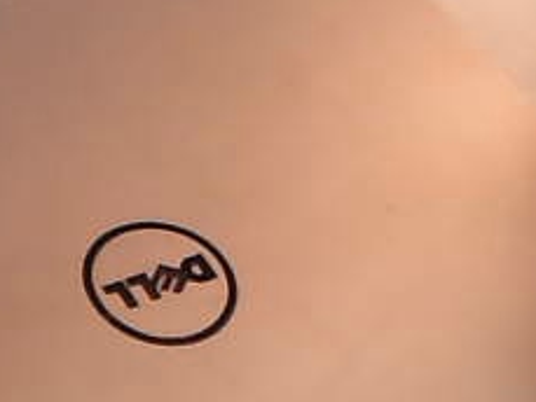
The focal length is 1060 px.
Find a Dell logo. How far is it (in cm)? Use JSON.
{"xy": [157, 276], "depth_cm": 27.6}
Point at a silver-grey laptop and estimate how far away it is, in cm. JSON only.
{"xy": [298, 342], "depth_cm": 27.6}
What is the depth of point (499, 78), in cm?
37.2
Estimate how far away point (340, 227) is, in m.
0.31
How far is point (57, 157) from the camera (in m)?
0.29
